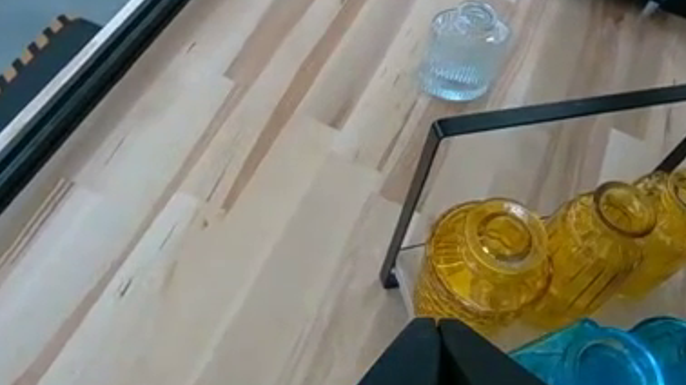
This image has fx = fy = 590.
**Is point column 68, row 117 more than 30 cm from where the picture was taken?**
Yes

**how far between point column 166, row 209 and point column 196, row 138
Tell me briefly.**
Somewhere around 6.9 cm.

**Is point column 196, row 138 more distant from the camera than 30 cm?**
Yes

